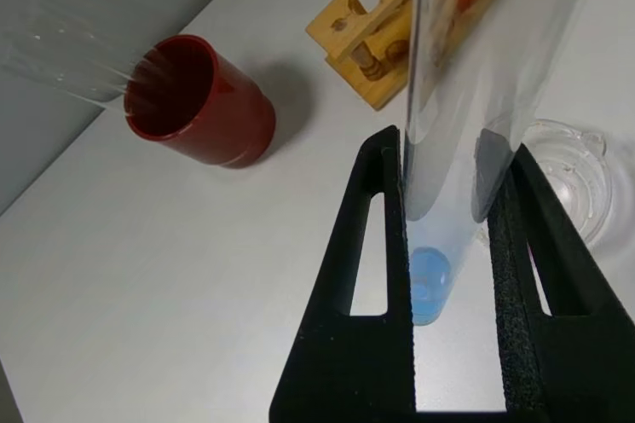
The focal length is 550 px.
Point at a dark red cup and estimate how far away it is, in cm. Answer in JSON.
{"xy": [219, 132], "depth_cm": 39.6}
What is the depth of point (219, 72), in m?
0.377
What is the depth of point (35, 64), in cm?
46.4
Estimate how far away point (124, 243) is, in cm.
47.8
